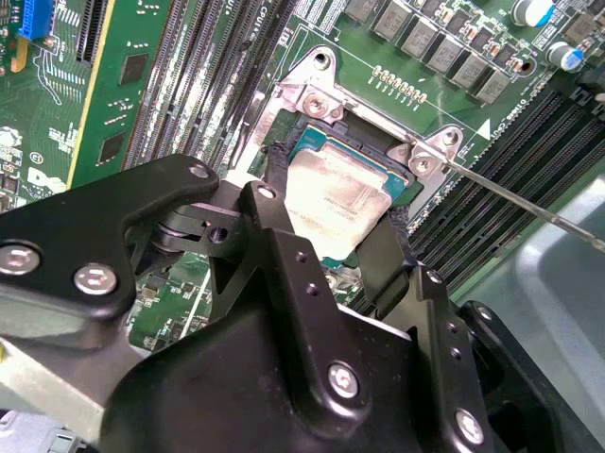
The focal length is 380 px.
measured depth of pixel <440, 257>: 17.2 centimeters
distance camera to the cpu at <336, 193>: 14.4 centimeters
pixel <579, 217> observed depth: 15.5 centimeters
